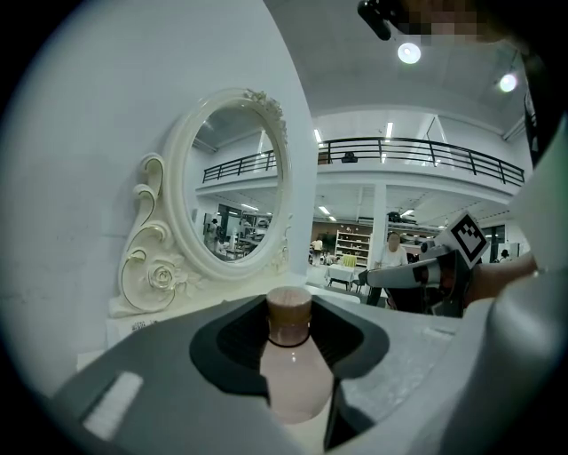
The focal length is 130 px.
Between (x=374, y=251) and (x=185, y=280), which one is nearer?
(x=185, y=280)

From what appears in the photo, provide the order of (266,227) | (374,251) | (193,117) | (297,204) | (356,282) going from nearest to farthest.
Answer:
(193,117) < (266,227) < (297,204) < (374,251) < (356,282)

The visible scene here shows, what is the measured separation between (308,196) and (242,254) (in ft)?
2.42

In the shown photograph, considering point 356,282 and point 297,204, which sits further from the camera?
point 356,282

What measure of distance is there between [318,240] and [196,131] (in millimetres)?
5650

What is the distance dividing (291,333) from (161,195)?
0.30 metres

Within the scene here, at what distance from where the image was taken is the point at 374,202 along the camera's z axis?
244.8 cm

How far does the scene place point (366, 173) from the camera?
8.258 feet

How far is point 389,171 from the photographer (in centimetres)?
224.5

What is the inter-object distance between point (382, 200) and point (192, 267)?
3124 mm

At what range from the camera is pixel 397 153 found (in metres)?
2.45

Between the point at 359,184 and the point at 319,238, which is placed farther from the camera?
the point at 319,238

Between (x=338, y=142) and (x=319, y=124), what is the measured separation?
50.85 inches

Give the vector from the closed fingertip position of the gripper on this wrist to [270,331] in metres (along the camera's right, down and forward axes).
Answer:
(-0.019, 0.026, -0.021)

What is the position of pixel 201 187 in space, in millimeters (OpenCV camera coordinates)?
(-216, -109, 308)

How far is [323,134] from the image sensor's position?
3.96m

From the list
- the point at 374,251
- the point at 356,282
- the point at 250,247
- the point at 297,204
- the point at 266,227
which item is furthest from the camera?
the point at 356,282

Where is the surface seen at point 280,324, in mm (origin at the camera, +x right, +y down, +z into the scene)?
(-3, 68, 84)

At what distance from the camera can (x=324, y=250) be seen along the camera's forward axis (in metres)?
5.62

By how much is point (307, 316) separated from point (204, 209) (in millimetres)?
351

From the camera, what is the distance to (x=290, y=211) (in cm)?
68.3

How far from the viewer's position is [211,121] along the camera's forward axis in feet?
0.93

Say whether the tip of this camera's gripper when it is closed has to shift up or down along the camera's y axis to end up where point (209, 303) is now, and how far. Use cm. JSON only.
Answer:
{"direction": "down", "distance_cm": 14.8}

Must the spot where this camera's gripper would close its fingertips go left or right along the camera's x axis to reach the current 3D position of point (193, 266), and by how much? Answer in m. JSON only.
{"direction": "left", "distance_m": 0.226}

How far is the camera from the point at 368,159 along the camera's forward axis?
2.81m

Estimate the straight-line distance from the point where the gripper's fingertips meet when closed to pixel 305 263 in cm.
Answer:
107.3

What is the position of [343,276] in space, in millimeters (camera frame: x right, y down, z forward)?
(1399, 1161, 2991)
